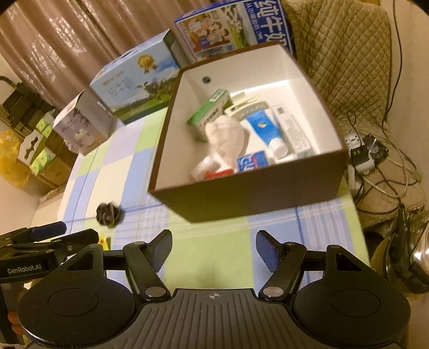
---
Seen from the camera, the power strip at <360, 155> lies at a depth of 50.0 cm.
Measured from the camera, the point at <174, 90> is 38.5 cm away.
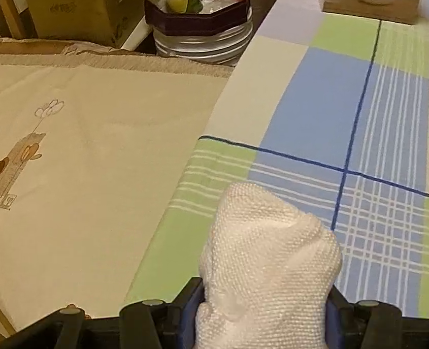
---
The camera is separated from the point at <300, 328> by 11.2 cm.
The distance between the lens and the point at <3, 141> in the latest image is 76.1 cm.
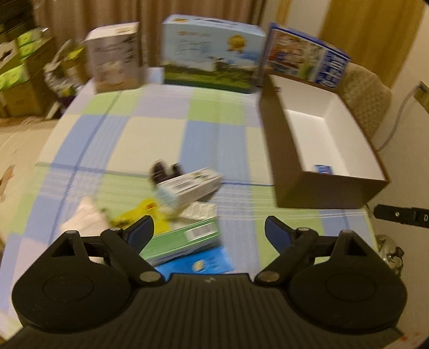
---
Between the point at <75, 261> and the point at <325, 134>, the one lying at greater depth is the point at <325, 134>.
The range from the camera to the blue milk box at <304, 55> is 50.6 cm.
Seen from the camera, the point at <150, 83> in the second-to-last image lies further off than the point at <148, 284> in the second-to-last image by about 58.2 cm.
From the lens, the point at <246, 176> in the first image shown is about 21.3 cm away.
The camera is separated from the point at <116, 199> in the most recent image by 33.2 cm.
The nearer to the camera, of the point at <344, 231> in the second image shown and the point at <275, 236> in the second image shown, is the point at <275, 236> in the second image shown.
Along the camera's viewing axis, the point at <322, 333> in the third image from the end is 3.6 cm out.
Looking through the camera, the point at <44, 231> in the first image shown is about 18.6 cm away.
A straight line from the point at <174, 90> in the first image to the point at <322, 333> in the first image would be 43.8 cm long.
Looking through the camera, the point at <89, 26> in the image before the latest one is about 95.2 cm away.
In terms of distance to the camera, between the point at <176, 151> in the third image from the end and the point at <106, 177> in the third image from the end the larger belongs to the point at <106, 177> in the third image from the end.
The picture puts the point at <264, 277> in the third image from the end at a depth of 25.1 cm.
